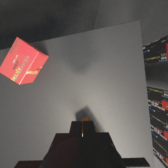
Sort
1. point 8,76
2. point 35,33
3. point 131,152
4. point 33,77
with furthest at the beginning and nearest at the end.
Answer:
point 35,33, point 131,152, point 33,77, point 8,76

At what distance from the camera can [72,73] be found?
203 mm

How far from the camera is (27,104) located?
212mm

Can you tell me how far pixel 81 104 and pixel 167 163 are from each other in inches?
37.51

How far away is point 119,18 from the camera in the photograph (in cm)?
76.7

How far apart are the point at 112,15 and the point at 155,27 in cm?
43.7

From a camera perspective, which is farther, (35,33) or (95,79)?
(35,33)

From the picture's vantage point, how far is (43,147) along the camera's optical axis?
0.23 metres

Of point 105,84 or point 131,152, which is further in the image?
point 131,152

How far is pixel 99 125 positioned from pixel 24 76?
0.21 metres

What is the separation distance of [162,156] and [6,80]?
3.722ft

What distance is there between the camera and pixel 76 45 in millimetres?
194

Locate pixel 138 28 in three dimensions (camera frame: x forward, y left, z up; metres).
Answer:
(0.191, -0.128, 0.131)

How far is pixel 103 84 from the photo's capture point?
20.8cm

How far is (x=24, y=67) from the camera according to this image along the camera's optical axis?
6.10 inches

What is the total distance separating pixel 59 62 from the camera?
0.20m

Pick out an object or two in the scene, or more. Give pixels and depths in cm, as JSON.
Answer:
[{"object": "box", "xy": [23, 62], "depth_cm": 15.4}]

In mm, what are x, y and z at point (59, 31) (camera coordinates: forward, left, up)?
(616, 191, 401)
